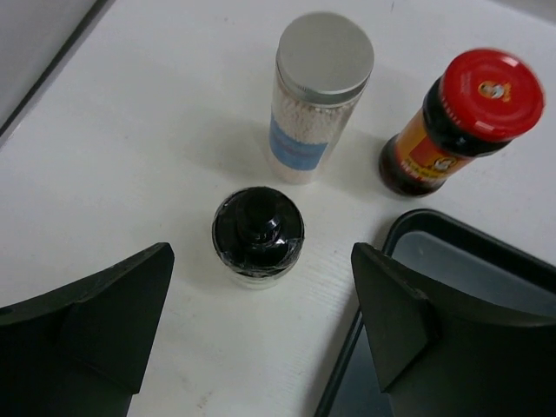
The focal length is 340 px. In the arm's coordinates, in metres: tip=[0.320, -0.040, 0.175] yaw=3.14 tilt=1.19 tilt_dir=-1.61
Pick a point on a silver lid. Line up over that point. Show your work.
Silver lid: at (325, 56)
Spot straight below the gripper: (255, 269)
Gap right in the image ~ 0.038 m
Gap up in the image ~ 0.119 m
Image right, in the arm's axes = (cos(yaw), sin(yaw)) = (cos(3.14), sin(3.14)) = (-1.000, 0.002)
Image up, in the arm's axes = (-sin(yaw), cos(yaw)) = (-0.002, -1.000)
Move = gap right * image right + gap up * image up = 0.038 * (-1.000, 0.002) + 0.119 * (-0.002, -1.000) = (-0.038, -0.119) m
Goal = tip + move = (0.320, -0.040) + (-0.038, -0.119) = (0.282, -0.159) m
Length of the move = sqrt((-0.038)**2 + (-0.119)**2) = 0.125 m
Lined up before moving (within 0.02 m)? 0.125 >= 0.02, so no
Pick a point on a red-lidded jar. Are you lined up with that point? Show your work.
Red-lidded jar: at (485, 102)
Spot straight below the gripper: (255, 269)
Gap right in the image ~ 0.144 m
Gap up in the image ~ 0.102 m
Image right, in the arm's axes = (cos(yaw), sin(yaw)) = (cos(3.14), sin(3.14)) = (-1.000, 0.002)
Image up, in the arm's axes = (-sin(yaw), cos(yaw)) = (-0.002, -1.000)
Move = gap right * image right + gap up * image up = 0.144 * (-1.000, 0.002) + 0.102 * (-0.002, -1.000) = (-0.144, -0.102) m
Goal = tip + move = (0.320, -0.040) + (-0.144, -0.102) = (0.176, -0.142) m
Length of the move = sqrt((-0.144)**2 + (-0.102)**2) = 0.176 m
Lined up (within 0.02 m)? 0.176 >= 0.02, so no
